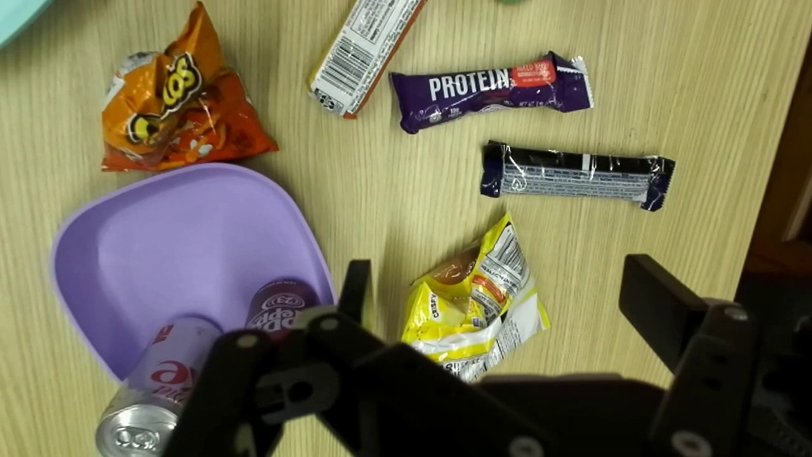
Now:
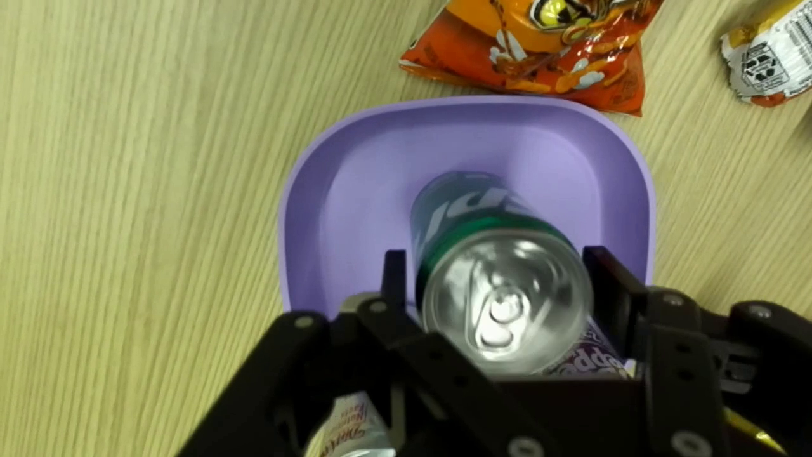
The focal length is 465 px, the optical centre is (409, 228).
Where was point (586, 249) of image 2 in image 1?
moved
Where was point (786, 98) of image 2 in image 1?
[353, 114]
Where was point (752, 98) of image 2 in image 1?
[341, 116]
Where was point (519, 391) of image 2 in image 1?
on the gripper
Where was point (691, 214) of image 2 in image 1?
[352, 197]
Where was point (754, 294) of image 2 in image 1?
[423, 233]
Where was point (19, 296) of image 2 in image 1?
out of view
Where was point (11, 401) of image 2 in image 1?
out of view
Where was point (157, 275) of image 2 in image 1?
[8, 353]
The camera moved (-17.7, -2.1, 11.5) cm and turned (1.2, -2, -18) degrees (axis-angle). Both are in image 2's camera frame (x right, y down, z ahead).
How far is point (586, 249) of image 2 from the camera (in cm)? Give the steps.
In image 1: it moved, so can't triangulate
Depth by eye: about 16.6 cm
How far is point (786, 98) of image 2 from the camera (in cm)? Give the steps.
In image 1: (353, 114)
Lens distortion: small
With the camera's turn undone = (353, 114) rotated by (-1.2, 2, 18) degrees = (406, 115)
Parallax in x = 406 - 786 = -380 px
Pixels from centre = 406 - 409 = -3 px
Depth = (focal length * move right - pixels from centre * move ahead) / parallax = (465 * (-17.7) - (-3) * 11.5) / (-380) = (-8230.5 - (-34.5)) / (-380) = -8196 / (-380) = 21.6 cm
